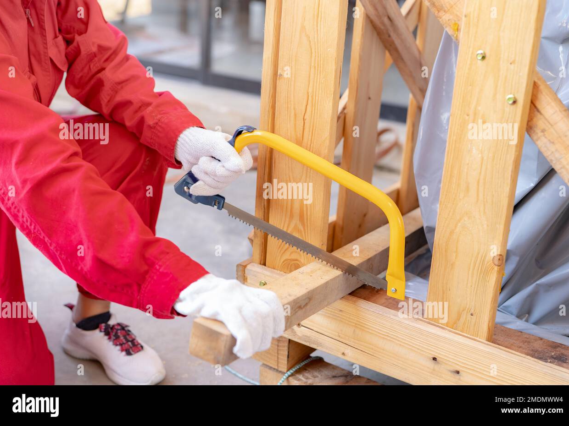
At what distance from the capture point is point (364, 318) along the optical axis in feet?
4.51

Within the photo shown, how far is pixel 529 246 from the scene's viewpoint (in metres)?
1.52

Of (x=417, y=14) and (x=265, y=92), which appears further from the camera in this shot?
(x=417, y=14)

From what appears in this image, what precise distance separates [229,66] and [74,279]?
13.6 ft

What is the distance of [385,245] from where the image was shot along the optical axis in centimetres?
160

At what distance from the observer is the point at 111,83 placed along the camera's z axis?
1551 millimetres

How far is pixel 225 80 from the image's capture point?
4674mm

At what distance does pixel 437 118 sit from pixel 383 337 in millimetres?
602

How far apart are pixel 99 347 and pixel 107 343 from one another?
0.08 feet

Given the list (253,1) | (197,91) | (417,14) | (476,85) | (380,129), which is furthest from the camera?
(253,1)

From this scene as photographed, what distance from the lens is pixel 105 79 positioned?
1.55 m

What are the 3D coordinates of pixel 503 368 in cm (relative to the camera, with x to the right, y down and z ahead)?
(43, 30, 123)

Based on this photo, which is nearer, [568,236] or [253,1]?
[568,236]

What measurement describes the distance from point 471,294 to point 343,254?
37 centimetres

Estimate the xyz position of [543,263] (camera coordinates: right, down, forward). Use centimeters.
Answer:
(64, 12, 156)

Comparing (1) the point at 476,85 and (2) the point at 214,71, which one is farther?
(2) the point at 214,71

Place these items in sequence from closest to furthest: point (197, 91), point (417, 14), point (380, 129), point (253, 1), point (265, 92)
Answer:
point (265, 92)
point (417, 14)
point (380, 129)
point (197, 91)
point (253, 1)

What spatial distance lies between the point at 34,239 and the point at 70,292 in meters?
1.14

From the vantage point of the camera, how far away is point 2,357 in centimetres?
137

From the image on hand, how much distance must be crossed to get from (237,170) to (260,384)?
22.6 inches

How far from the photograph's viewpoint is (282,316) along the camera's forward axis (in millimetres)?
1033

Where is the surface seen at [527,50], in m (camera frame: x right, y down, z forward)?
(0.42, -0.28, 1.09)
